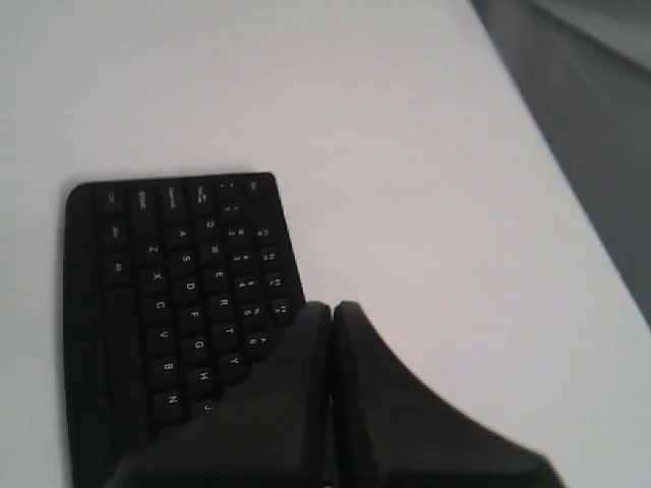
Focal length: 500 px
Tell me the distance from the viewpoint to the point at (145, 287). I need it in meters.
0.312 meters
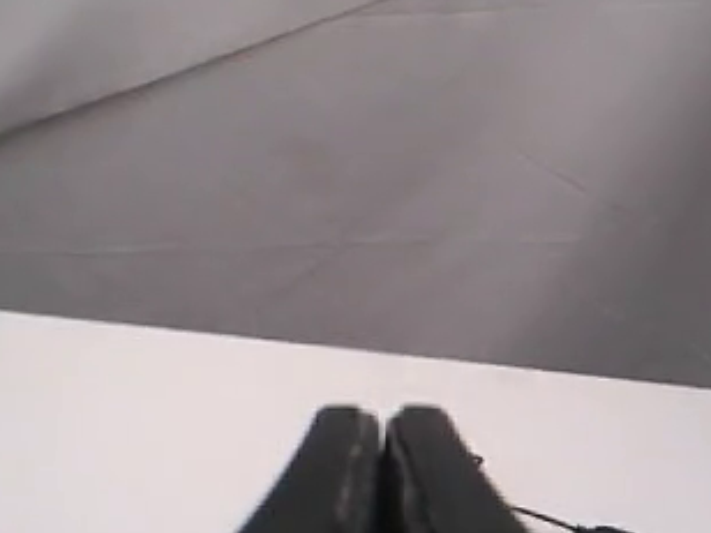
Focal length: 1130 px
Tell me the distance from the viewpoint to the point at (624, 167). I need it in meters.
1.123 meters
